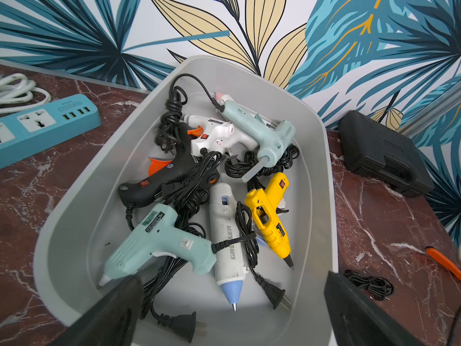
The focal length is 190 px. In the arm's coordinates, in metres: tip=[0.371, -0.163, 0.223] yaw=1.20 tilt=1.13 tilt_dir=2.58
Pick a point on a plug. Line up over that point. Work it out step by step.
Plug: at (181, 323)
Where the gripper would land: (176, 307)
Gap right in the image ≈ 0.005 m
Gap up in the image ≈ -0.015 m
Image right, in the arm's axes = (cos(yaw), sin(yaw)) = (cos(1.20), sin(1.20)) = (0.362, 0.932)
Image up, in the arm's axes = (-sin(yaw), cos(yaw)) = (-0.932, 0.362)
Move = gap right × image right + gap up × image up = 0.005 × (0.362, 0.932) + (-0.015) × (-0.932, 0.362) = (0.016, -0.001) m
New position = tip + move = (0.371, -0.163) + (0.016, -0.001) = (0.387, -0.164) m
Distance to move = √(0.016² + (-0.001)²) = 0.016 m
Already lined up (within 0.02 m)? 0.016 < 0.02, so yes
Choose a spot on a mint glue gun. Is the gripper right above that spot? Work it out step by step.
Mint glue gun: at (273, 139)
Where the gripper would land: (176, 307)
Gap right in the image ≈ 0.128 m
Gap up in the image ≈ 0.247 m
Image right, in the arm's axes = (cos(yaw), sin(yaw)) = (cos(1.20), sin(1.20)) = (0.362, 0.932)
Image up, in the arm's axes = (-sin(yaw), cos(yaw)) = (-0.932, 0.362)
Move = gap right × image right + gap up × image up = 0.128 × (0.362, 0.932) + 0.247 × (-0.932, 0.362) = (-0.184, 0.209) m
New position = tip + move = (0.371, -0.163) + (-0.184, 0.209) = (0.187, 0.046) m
Distance to move = √((-0.184)² + 0.209²) = 0.278 m
Lined up (within 0.02 m)? 0.278 ≥ 0.02, so no
